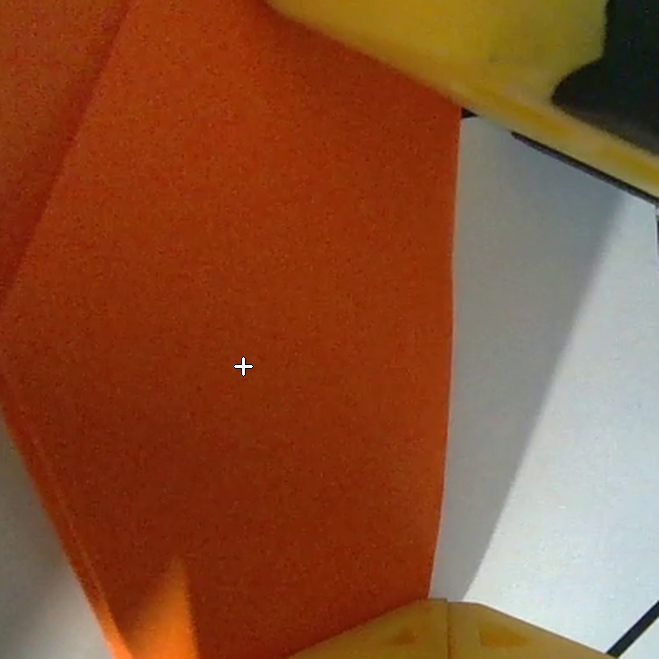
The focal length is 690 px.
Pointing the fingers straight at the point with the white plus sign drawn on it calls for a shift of 0.8 inches to the left and 1.7 inches up.
